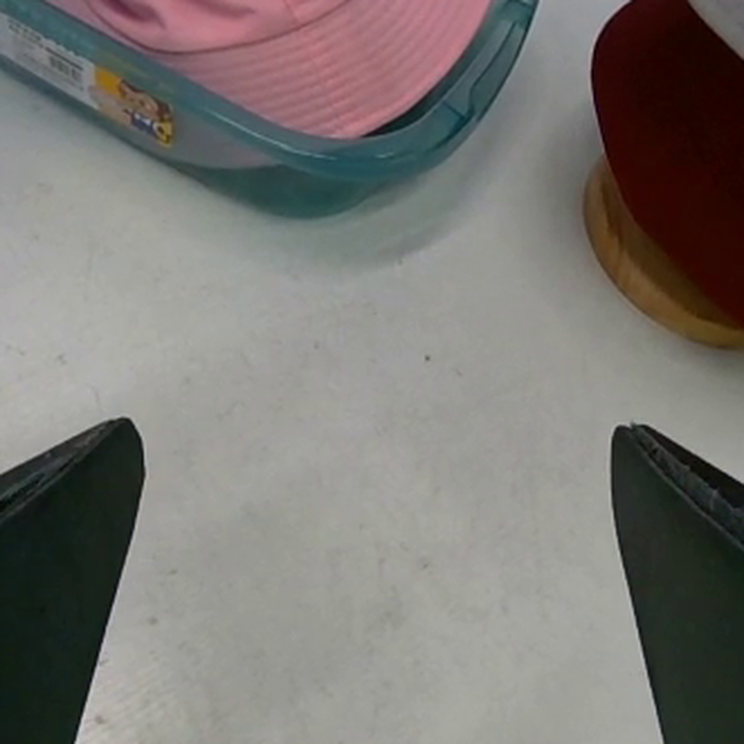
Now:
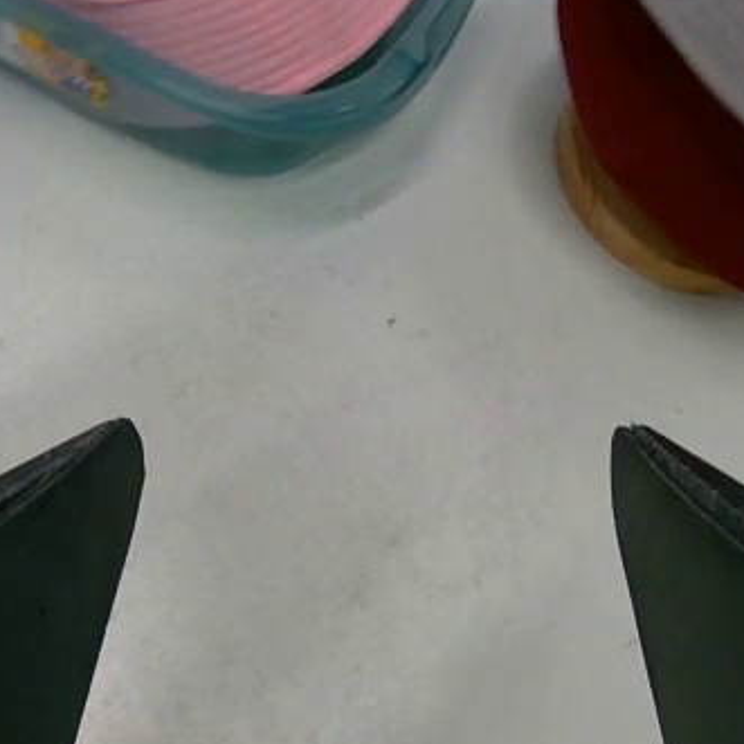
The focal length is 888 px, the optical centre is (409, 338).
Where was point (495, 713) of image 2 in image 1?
[520, 737]
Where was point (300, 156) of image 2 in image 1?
[346, 201]
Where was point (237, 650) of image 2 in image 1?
[271, 660]
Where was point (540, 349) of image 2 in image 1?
[568, 391]
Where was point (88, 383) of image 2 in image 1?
[141, 399]
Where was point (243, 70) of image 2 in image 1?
[301, 117]
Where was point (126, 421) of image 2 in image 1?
on the gripper
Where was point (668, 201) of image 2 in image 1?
[694, 252]
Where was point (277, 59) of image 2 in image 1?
[332, 108]
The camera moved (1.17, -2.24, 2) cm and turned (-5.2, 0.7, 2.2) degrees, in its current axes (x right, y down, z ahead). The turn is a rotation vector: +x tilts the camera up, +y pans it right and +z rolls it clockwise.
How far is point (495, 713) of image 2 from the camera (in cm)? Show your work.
Same point in image 1: (520, 737)
Lens distortion: small
Without the rotation = (520, 737) rotated by (5.2, -0.7, -2.2) degrees = (518, 639)
Shift in y = 639 - 713 = -74 px
Pixels from centre = 639 - 338 = 301 px
Depth = (focal length · move down - pixels from centre · move ahead) / shift = (888 · (-2.24) - 301 · 2) / (-74) = (-1989.12 - 602) / (-74) = -2591.12 / (-74) = 35.0 cm
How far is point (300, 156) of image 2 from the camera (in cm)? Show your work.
Same point in image 1: (346, 201)
Lens distortion: small
Without the rotation = (346, 201) rotated by (5.2, -0.7, -2.2) degrees = (327, 120)
Shift in y = 120 - 156 = -36 px
Pixels from centre = 120 - 338 = -218 px
Depth = (focal length · move down - pixels from centre · move ahead) / shift = (888 · (-2.24) - (-218) · 2) / (-36) = (-1989.12 - (-436)) / (-36) = -1553.12 / (-36) = 43.1 cm
